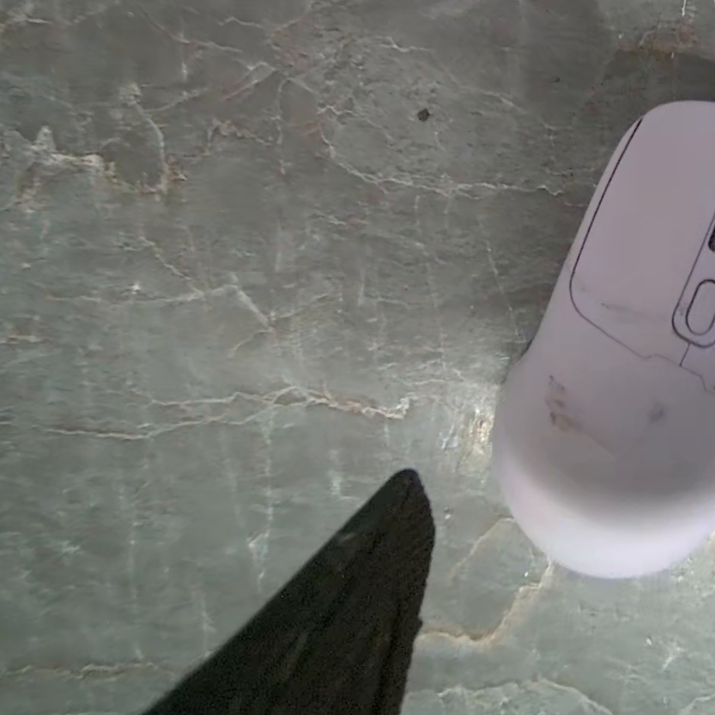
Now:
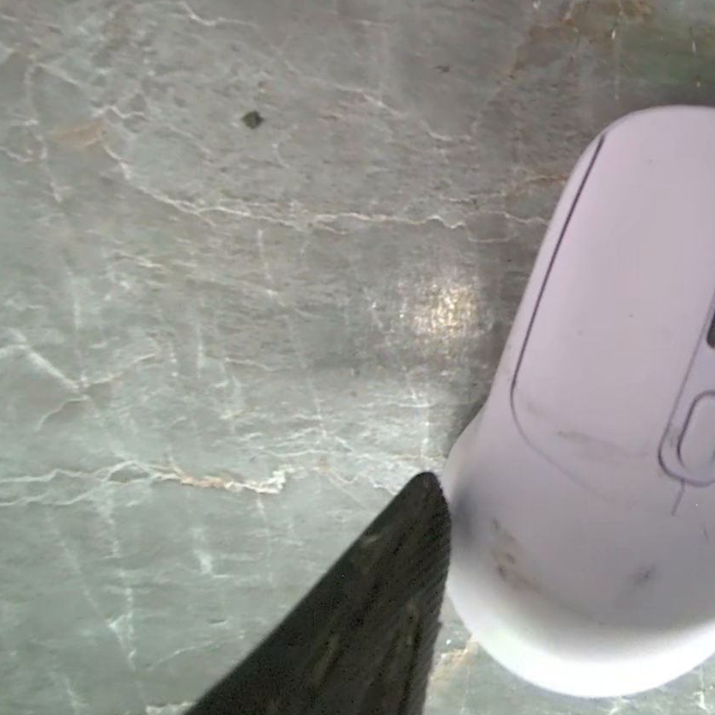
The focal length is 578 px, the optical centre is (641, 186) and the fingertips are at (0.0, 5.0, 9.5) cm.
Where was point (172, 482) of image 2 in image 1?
[322, 406]
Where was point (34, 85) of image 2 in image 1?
[283, 92]
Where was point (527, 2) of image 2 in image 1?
[614, 34]
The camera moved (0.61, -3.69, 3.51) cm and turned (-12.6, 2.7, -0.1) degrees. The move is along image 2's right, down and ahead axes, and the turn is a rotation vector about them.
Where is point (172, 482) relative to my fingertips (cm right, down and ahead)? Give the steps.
Same point in image 1: (322, 406)
Lens distortion: small
Without the rotation = (322, 406) rotated by (12.6, -2.7, 0.1) degrees = (305, 273)
Disparity in y = 273 - 482 = -209 px
Pixels from centre = 273 - 186 = 87 px
Depth = (focal length * move down - pixels from centre * move ahead) / disparity = (578 * (-3.69) - 87 * 3.51) / (-209) = (-2132.82 - 305.37) / (-209) = -2438.19 / (-209) = 11.7 cm
Right of the camera ≈ -9.5 cm
Down from the camera ≈ 5.6 cm
From the fingertips = (right, down, depth) - fingertips = (-9.5, 5.6, 11.7) - (0.0, 5.0, 9.5) = (-9.5, 0.6, 2.2) cm
Would closing now pinch that exact spot? no
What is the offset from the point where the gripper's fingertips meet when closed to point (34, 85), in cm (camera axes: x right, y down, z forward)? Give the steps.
Same point in image 1: (283, 92)
Lens distortion: small
Without the rotation = (283, 92) rotated by (12.6, -2.7, 0.1) degrees = (219, -52)
Disparity in x = 219 - 34 = 185 px
Pixels from centre = 219 - 641 = -422 px
Depth = (focal length * move right - pixels from centre * move ahead) / disparity = (578 * 0.61 - (-422) * 3.51) / 185 = (352.58 - (-1481.22)) / 185 = 1833.8 / 185 = 9.9 cm
Right of the camera = (x - centre x) * depth / focal length = (34 - 641) * 9.9 / 578 = -10.4 cm
Down from the camera = (y - centre y) * depth / focal length = (85 - 186) * 9.9 / 578 = -1.7 cm
From the fingertips = (right, down, depth) - fingertips = (-10.4, -1.7, 9.9) - (0.0, 5.0, 9.5) = (-10.4, -6.7, 0.4) cm
Would closing now pinch that exact spot? no
